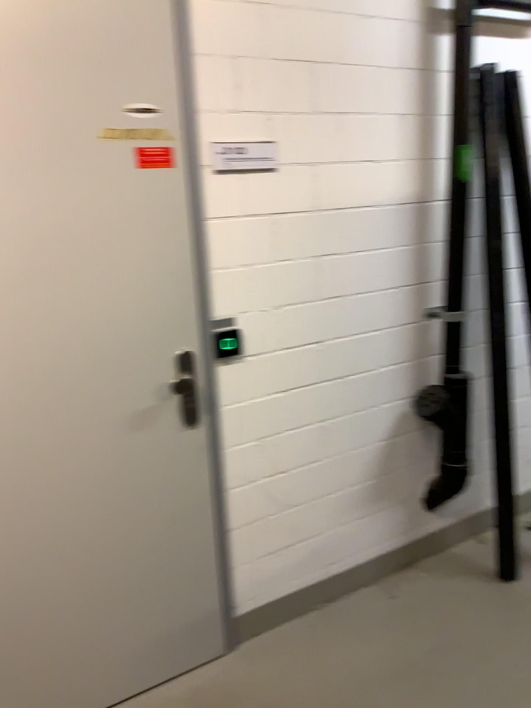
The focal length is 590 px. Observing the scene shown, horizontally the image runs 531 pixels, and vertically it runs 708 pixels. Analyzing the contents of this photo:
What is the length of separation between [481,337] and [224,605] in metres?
1.34

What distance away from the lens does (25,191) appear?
1472mm

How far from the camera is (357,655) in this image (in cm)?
203

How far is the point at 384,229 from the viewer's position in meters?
2.07

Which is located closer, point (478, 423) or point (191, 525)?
point (191, 525)

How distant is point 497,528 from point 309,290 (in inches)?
48.2

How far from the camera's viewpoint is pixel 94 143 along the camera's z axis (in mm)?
1532

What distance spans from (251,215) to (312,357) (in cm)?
53

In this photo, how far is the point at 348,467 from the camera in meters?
2.21

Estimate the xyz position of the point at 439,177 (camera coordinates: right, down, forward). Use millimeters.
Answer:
(636, -614, 2145)

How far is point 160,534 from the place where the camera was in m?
1.85

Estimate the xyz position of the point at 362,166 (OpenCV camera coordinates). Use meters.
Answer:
(0.33, -0.60, 1.98)

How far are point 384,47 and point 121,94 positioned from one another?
2.99ft

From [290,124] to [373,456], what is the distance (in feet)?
4.04

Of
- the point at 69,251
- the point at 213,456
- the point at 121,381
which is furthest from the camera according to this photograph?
the point at 213,456

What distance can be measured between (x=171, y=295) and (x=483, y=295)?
119 cm

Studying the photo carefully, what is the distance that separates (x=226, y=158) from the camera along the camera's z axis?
1.73 meters

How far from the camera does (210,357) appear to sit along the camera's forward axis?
5.99 ft

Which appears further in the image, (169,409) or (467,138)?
(467,138)

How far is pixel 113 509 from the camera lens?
1752 millimetres

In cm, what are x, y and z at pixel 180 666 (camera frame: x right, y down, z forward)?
(-28, 107, 198)

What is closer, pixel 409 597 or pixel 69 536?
pixel 69 536

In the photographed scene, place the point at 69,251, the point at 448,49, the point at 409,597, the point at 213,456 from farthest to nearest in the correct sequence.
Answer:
the point at 409,597 → the point at 448,49 → the point at 213,456 → the point at 69,251
